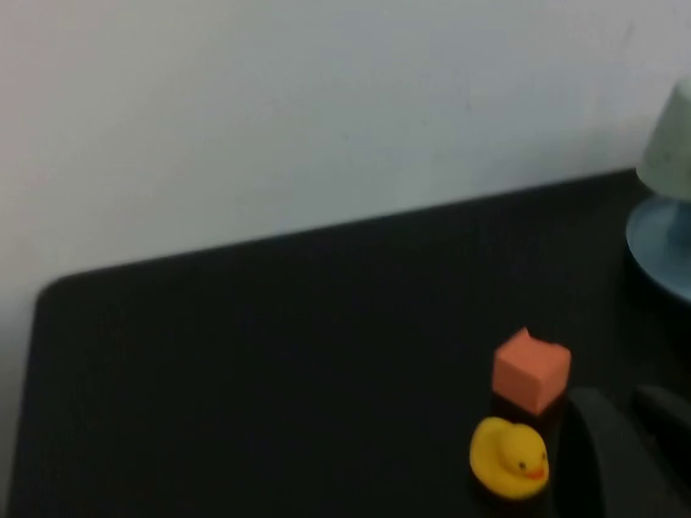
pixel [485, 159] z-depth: 0.75 meters.
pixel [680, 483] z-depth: 0.09 meters.
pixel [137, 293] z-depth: 0.67 meters.
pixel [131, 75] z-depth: 0.61 meters.
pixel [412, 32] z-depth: 0.65 meters.
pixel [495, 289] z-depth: 0.65 meters.
